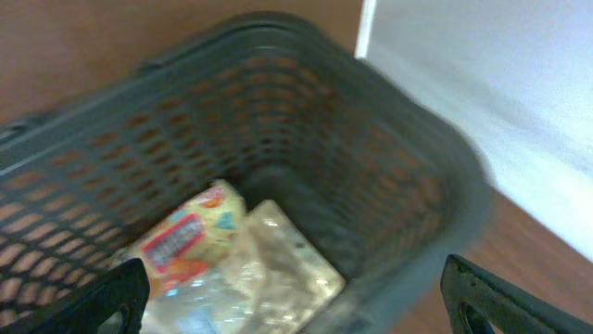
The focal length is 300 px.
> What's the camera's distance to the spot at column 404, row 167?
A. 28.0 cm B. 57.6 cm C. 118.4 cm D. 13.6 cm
A. 28.0 cm
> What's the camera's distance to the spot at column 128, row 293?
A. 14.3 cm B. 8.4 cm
B. 8.4 cm
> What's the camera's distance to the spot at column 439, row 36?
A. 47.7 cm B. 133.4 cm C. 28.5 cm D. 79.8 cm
A. 47.7 cm
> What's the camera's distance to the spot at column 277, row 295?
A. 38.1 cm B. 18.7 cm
A. 38.1 cm
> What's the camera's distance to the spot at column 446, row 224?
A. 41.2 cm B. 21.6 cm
B. 21.6 cm
